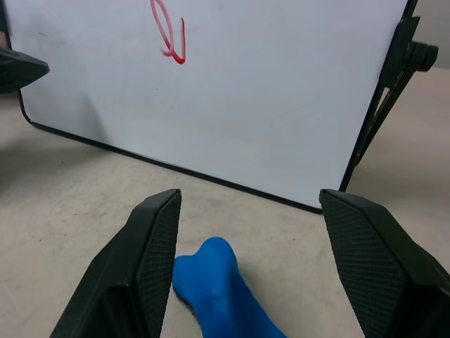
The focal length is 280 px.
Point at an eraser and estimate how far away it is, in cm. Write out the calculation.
Pixel: (217, 285)
Edge pixels: (196, 318), (247, 287)
Apparent size = √((247 − 196)² + (318 − 287)²) = 60 px
Real size ≈ 2.9 cm
Distance = focal length × real size / apparent size = 280 × 2.9 / 60 = 13.5 cm
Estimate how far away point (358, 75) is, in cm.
17.0
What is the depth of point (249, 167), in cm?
22.2
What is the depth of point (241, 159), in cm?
22.1
